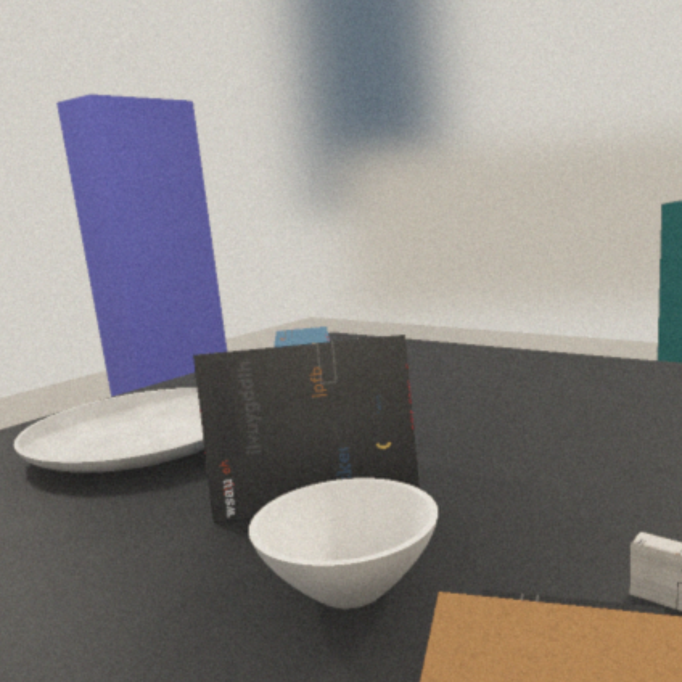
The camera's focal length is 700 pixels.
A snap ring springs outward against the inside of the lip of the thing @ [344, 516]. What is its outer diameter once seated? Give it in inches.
4 inches.
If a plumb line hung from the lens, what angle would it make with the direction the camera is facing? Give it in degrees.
78 degrees.
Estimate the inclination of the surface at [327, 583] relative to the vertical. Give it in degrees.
31 degrees.
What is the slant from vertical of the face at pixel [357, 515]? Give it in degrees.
35 degrees.
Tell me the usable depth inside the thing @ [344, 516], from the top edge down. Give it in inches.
2 inches.
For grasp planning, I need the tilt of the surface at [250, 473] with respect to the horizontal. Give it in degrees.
80 degrees.
